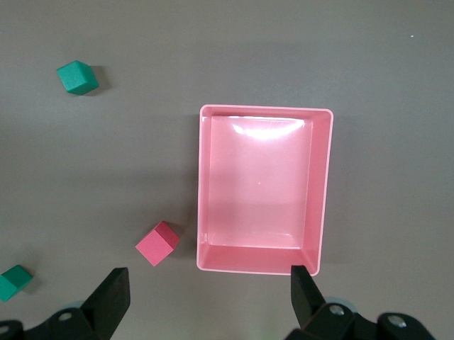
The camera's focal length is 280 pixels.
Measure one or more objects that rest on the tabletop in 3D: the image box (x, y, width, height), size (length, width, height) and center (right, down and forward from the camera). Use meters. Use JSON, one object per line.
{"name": "green cube", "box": [57, 60, 42, 36], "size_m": [0.058, 0.055, 0.053], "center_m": [-0.304, -0.190, 0.574]}
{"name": "pink cube", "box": [135, 221, 44, 45], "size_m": [0.067, 0.062, 0.062], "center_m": [-0.148, 0.158, 0.611]}

